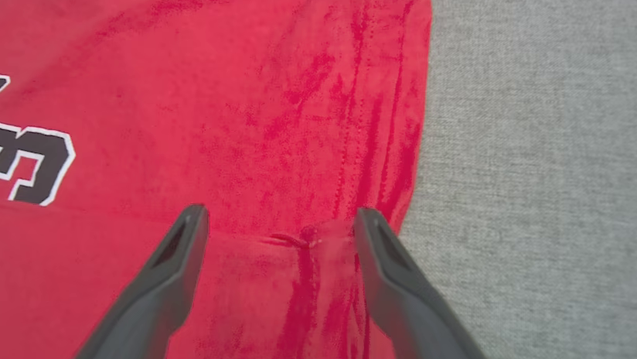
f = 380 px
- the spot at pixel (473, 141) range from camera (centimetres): 15.0
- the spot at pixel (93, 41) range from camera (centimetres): 19.2
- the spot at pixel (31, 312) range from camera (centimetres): 13.7
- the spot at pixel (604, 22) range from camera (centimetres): 17.0
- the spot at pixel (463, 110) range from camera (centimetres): 15.6
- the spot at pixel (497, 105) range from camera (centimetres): 15.6
